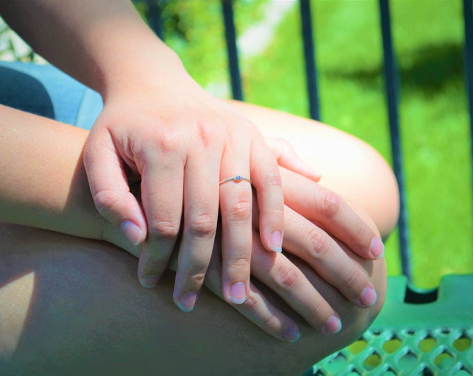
The ring is how far from the camera?
A. 55.1 centimetres B. 26.3 centimetres

A.

Give me the range from the camera to point (237, 261).
A. 54.4 centimetres B. 28.7 centimetres

A.

Find out if point (43, 253) is farther than 90 centimetres from the camera
A. No B. Yes

A.

If you stretched a string from point (307, 292) straight to the ring at (236, 179), how long would it be?
A. 8.0 centimetres B. 12.3 centimetres

A.

Depth of point (156, 93) from the viewer?
A. 30.0 centimetres B. 58.7 centimetres

B.

